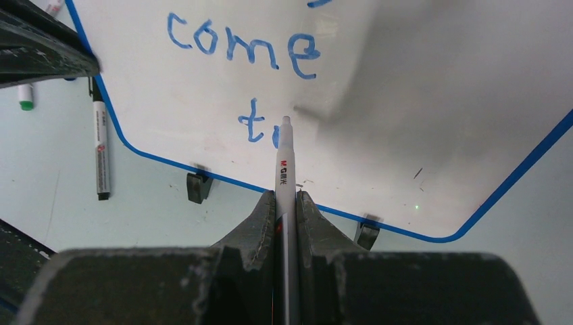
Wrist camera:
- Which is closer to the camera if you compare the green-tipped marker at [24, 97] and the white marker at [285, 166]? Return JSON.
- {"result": "white marker"}
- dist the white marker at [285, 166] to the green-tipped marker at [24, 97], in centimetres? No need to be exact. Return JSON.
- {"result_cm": 33}
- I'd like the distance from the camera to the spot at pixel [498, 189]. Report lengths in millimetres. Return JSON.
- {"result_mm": 184}
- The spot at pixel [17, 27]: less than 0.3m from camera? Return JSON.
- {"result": true}
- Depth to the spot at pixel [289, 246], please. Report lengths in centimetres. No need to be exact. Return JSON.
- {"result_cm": 11}
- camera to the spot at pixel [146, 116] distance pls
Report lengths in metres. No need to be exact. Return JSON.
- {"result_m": 0.23}
